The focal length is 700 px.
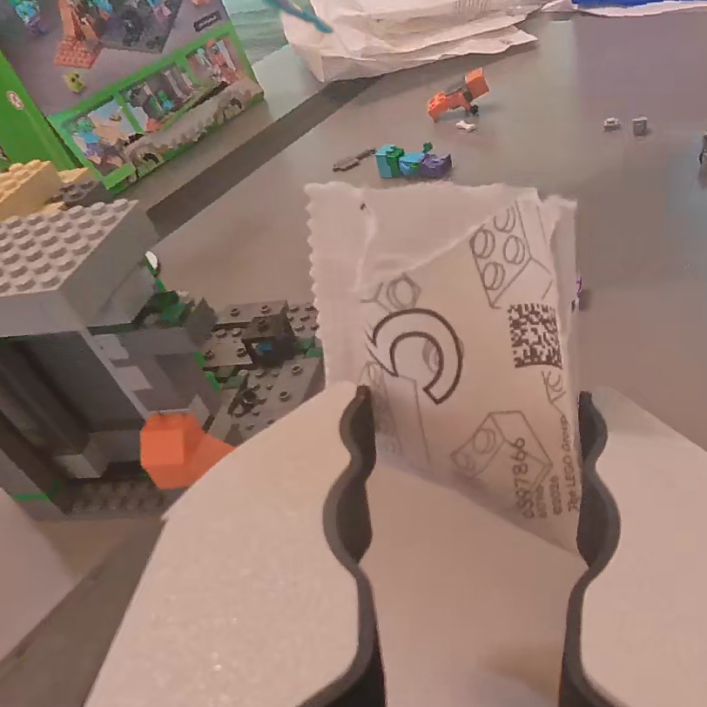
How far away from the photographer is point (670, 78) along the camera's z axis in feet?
1.503

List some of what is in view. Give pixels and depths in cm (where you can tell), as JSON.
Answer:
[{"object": "partly built brick model", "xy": [43, 331]}, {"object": "white paper bag", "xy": [451, 322], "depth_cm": 11.9}]

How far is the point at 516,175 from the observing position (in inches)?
16.03

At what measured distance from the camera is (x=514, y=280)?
0.113 meters

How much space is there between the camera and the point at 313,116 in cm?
58.7

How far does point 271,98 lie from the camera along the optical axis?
0.654 metres

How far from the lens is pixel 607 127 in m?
0.420
